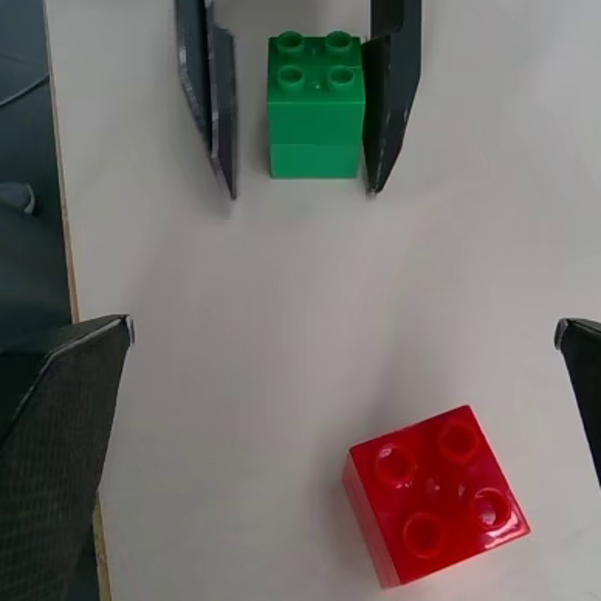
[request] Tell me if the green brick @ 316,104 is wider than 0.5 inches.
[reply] yes
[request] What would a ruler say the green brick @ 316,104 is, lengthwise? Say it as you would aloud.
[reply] two inches
